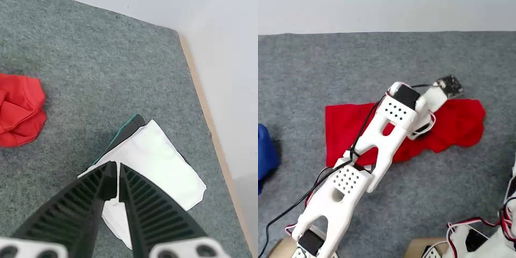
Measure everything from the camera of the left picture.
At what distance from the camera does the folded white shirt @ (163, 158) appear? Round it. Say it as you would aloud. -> Thirty-nine centimetres.
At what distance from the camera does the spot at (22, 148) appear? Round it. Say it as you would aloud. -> Thirty-five centimetres.
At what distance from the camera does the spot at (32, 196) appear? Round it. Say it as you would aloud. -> Thirty-three centimetres.
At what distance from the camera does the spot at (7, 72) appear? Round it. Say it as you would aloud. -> Thirty-eight centimetres.
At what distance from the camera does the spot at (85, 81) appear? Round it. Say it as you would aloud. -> Forty-five centimetres.
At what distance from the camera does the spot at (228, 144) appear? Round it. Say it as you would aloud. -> Fifty-five centimetres.
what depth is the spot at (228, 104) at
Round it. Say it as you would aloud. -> Fifty-five centimetres.
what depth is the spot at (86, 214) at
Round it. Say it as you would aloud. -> Nine centimetres.
